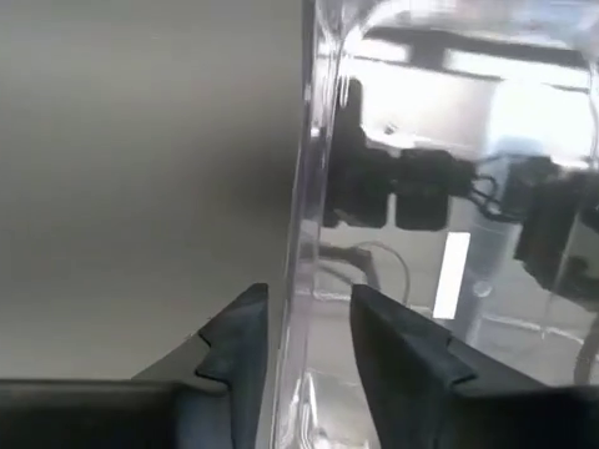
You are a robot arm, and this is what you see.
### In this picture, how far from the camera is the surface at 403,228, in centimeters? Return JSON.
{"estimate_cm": 19.2}

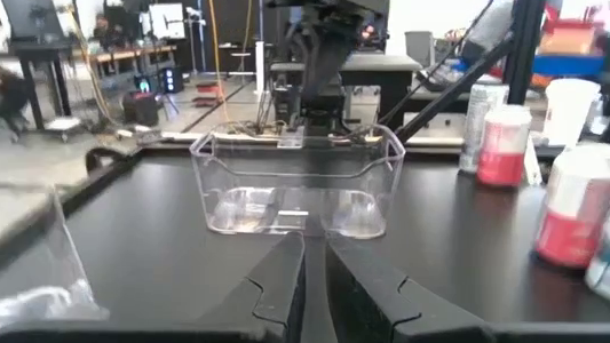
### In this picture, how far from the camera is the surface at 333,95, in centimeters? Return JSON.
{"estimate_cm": 71.9}

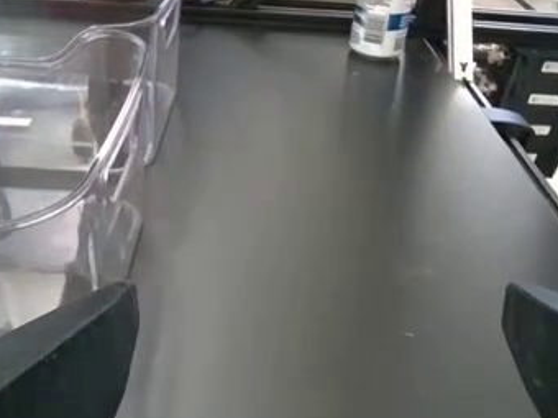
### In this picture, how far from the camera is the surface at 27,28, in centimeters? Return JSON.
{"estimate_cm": 55.4}

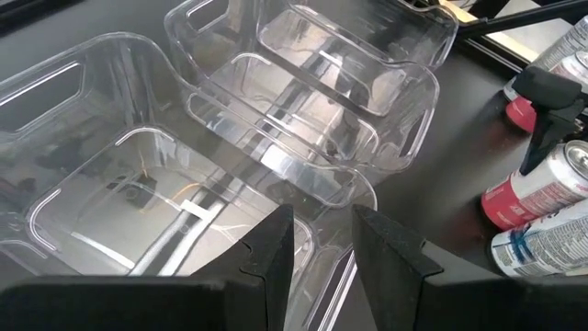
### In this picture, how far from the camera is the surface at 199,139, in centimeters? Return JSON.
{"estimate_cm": 33.6}

